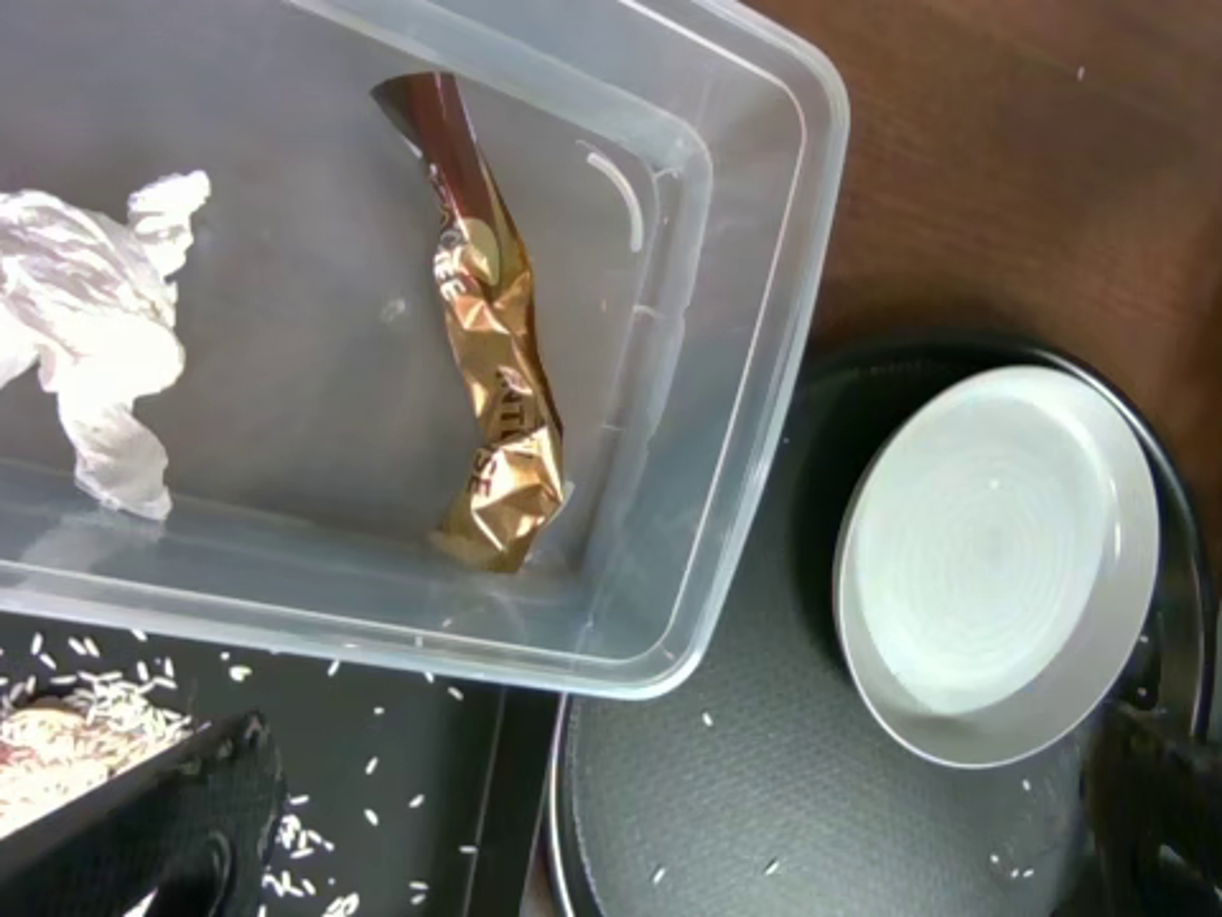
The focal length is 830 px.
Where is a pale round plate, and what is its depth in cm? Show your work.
Location: (996, 561)
Opposite edges: (996, 370), (996, 765)
Size in pixels = 765 − 370 = 395 px
Actual size ≈ 18.8 cm
Distance = focal length × actual size ÷ size in pixels = 830 × 18.8 ÷ 395 = 39.5 cm
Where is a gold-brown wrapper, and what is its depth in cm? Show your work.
Location: (510, 500)
Opposite edges: (441, 73), (509, 571)
Size in pixels = √((509 − 441)² + (571 − 73)²) = 503 px
Actual size ≈ 15.8 cm
Distance = focal length × actual size ÷ size in pixels = 830 × 15.8 ÷ 503 = 26.1 cm
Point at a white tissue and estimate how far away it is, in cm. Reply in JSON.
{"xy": [39, 289], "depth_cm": 21.0}
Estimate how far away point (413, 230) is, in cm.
28.6
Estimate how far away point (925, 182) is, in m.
0.369
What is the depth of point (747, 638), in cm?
35.2
